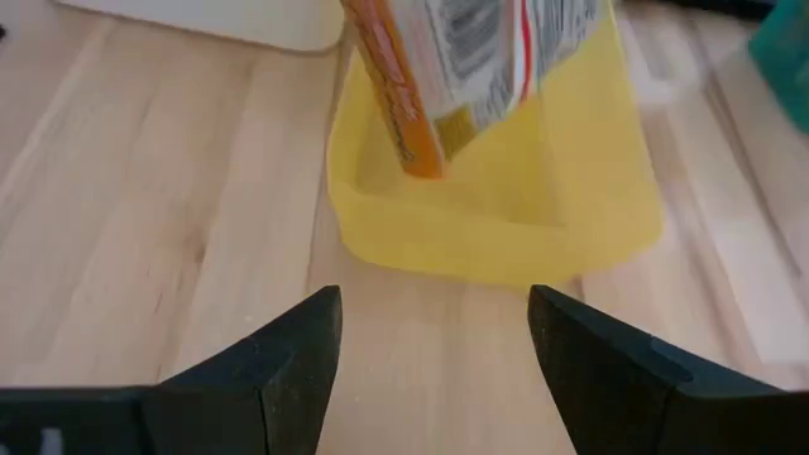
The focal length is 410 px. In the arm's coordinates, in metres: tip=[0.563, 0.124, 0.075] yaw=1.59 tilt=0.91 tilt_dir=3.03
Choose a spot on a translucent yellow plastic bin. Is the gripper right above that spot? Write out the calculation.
Translucent yellow plastic bin: at (540, 212)
Going straight down, the gripper lands at: (397, 364)
Gap right in the picture ≈ 0.078 m
Gap up in the picture ≈ 0.083 m
Picture right, in the arm's axes = (cos(yaw), sin(yaw)) = (cos(1.59), sin(1.59)) = (-0.019, 1.000)
Picture up, in the arm's axes = (-sin(yaw), cos(yaw)) = (-1.000, -0.019)
Move = gap right × picture right + gap up × picture up = 0.078 × (-0.019, 1.000) + 0.083 × (-1.000, -0.019) = (-0.084, 0.076) m
Goal = tip + move = (0.563, 0.124) + (-0.084, 0.076) = (0.479, 0.200) m
Length of the move = √((-0.084)² + 0.076²) = 0.113 m
Lined up (within 0.02 m)? 0.113 ≥ 0.02, so no
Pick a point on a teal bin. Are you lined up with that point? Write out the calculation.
Teal bin: at (779, 43)
Going straight down, the gripper lands at: (397, 364)
Gap right in the picture ≈ 0.292 m
Gap up in the picture ≈ 0.245 m
Picture right, in the arm's axes = (cos(yaw), sin(yaw)) = (cos(1.59), sin(1.59)) = (-0.019, 1.000)
Picture up, in the arm's axes = (-sin(yaw), cos(yaw)) = (-1.000, -0.019)
Move = gap right × picture right + gap up × picture up = 0.292 × (-0.019, 1.000) + 0.245 × (-1.000, -0.019) = (-0.251, 0.287) m
Goal = tip + move = (0.563, 0.124) + (-0.251, 0.287) = (0.312, 0.411) m
Length of the move = √((-0.251)² + 0.287²) = 0.381 m
Lined up (within 0.02 m)? 0.381 ≥ 0.02, so no
